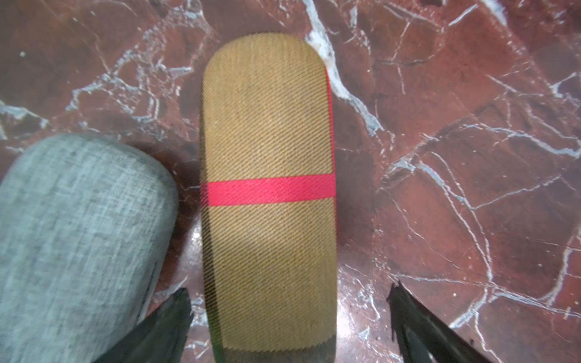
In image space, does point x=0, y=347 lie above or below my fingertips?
In the image, point x=0, y=347 is below the fingertips.
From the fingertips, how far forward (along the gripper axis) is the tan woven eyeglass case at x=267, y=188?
About 0.3in along the axis.
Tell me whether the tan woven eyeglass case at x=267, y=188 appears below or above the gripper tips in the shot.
The tan woven eyeglass case at x=267, y=188 appears above the gripper tips in the shot.
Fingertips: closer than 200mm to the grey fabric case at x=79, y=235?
Yep.
